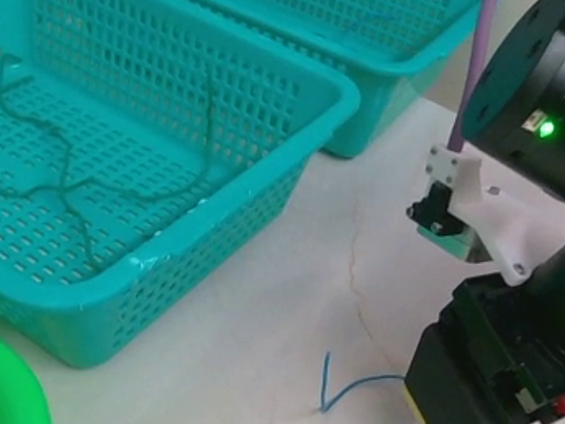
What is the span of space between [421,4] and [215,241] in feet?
1.29

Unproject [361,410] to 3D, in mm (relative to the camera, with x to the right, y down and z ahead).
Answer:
(45, 114, 360)

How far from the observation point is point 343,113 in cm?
40.4

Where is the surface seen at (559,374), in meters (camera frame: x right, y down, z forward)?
(0.111, 0.065, 0.244)

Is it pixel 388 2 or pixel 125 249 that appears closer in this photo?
pixel 125 249

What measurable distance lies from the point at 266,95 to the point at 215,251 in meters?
0.13

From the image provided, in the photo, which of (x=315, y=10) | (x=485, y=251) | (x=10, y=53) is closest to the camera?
(x=485, y=251)

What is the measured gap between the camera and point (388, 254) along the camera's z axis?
1.519ft

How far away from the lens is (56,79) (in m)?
0.57

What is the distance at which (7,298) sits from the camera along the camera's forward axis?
26.9 cm

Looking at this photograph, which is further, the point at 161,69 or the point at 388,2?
the point at 388,2

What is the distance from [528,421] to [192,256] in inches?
7.86

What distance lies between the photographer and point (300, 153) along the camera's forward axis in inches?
14.46

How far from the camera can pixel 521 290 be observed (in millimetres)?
264

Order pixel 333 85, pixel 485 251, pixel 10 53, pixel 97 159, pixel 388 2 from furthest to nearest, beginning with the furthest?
pixel 388 2, pixel 10 53, pixel 97 159, pixel 333 85, pixel 485 251

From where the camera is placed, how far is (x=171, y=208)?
1.544 ft

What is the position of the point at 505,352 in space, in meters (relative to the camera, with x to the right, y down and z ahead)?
(0.089, 0.056, 0.246)

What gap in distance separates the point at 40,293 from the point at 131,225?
0.18m

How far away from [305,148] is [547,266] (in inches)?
6.34

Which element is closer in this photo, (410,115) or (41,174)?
(41,174)

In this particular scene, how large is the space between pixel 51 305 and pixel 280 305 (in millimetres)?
176

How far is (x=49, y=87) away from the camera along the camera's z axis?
0.56 metres

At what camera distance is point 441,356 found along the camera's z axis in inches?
11.06
